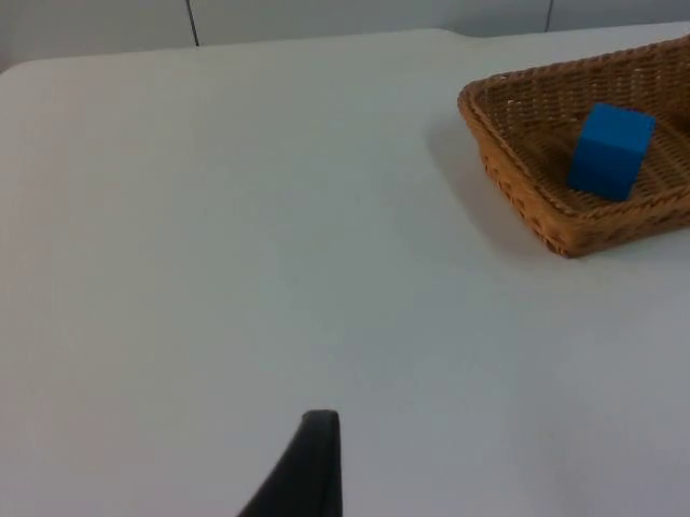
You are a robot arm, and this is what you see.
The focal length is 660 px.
Say the depth of the blue cube. Give it in inches. Use a full sentence. The distance between the camera and the blue cube comes out to 20.2 in.
How wide does the blue cube measure in inches? Use a full sentence. To fit around the blue cube, the fingers should spread 1.9 in.
I'm curious how long the blue cube is. Give it in inches. Use a full sentence. The real-world length of the blue cube comes to approximately 2.7 in.
Looking at this photo, what's the depth of the basket in inches? Use a full sentence. The distance between the lens and the basket is 23.3 in.
